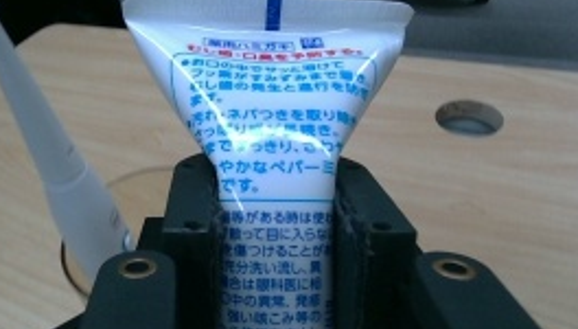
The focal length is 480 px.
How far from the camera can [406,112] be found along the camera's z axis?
409mm

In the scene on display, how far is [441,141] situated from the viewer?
1.246 feet

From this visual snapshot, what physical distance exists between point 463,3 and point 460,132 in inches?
61.22

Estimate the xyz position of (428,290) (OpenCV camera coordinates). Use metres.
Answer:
(0.018, 0.017, 0.067)

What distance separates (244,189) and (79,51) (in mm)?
553

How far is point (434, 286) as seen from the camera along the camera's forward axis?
0.224 ft

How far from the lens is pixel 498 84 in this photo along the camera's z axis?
0.428 metres

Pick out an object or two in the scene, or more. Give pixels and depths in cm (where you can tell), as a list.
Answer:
- toothbrush (33,112)
- toothpaste tube (270,106): 9.3 cm

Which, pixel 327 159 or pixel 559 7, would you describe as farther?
pixel 559 7

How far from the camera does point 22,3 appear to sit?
1.380 meters

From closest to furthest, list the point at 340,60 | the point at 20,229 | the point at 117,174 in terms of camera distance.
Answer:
the point at 340,60, the point at 20,229, the point at 117,174

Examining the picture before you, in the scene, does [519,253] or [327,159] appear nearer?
[327,159]

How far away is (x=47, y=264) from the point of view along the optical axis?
0.315 meters

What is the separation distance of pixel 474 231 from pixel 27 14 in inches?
60.31

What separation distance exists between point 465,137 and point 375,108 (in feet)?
0.245

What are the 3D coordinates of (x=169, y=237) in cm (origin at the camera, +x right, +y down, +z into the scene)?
(-1.9, 1.1, 7.2)

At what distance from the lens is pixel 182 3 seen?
11.3 cm

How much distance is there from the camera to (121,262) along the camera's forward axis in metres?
0.068
